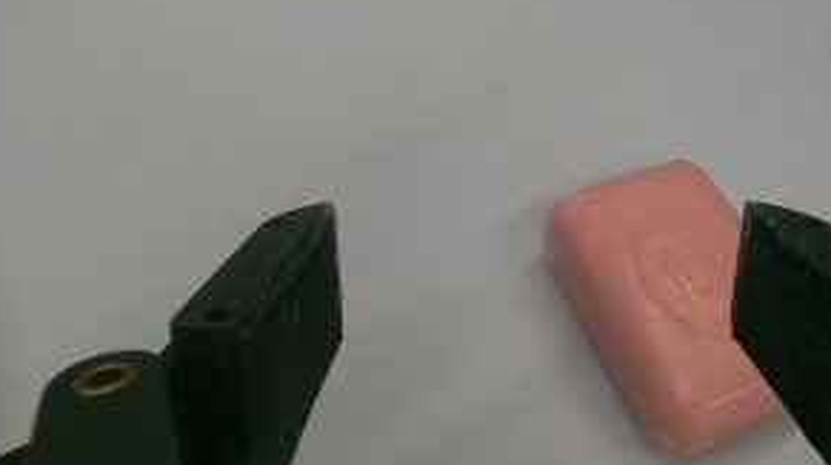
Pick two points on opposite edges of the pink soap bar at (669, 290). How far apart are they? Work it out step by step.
Physical span ≈ 7.4 cm
Endpoints: (615, 182), (739, 429)
Apparent span = √((739 − 615)² + (429 − 182)²) = 276 px
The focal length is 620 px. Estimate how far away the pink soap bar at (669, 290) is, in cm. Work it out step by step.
Distance = focal length × physical span / apparent span = 620 × 7.4 / 276 = 16.6 cm
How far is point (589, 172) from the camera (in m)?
0.22
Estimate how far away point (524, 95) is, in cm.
24.6
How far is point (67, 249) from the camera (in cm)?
19.6
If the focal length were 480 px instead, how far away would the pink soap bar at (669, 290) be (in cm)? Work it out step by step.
Distance = focal length × physical span / apparent span = 480 × 7.4 / 276 = 12.9 cm
